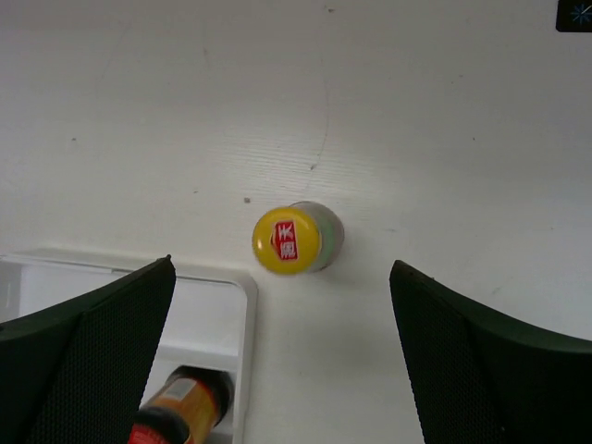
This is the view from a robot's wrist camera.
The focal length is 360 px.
Which is closer to where the photo was taken from, the spot at pixel (87, 26) or the spot at pixel (489, 43)?
Options: the spot at pixel (87, 26) | the spot at pixel (489, 43)
the spot at pixel (489, 43)
Which is closer to where the photo was taken from, the spot at pixel (85, 245) or the spot at pixel (479, 274)?
Options: the spot at pixel (479, 274) | the spot at pixel (85, 245)
the spot at pixel (479, 274)
Looking at this photo, what's the depth of the spot at pixel (180, 117)?
Options: 82.0 cm | 177.4 cm | 37.9 cm
37.9 cm
Would the spot at pixel (298, 27) be more than 20 cm from the camera in this shot?
Options: No | Yes
Yes
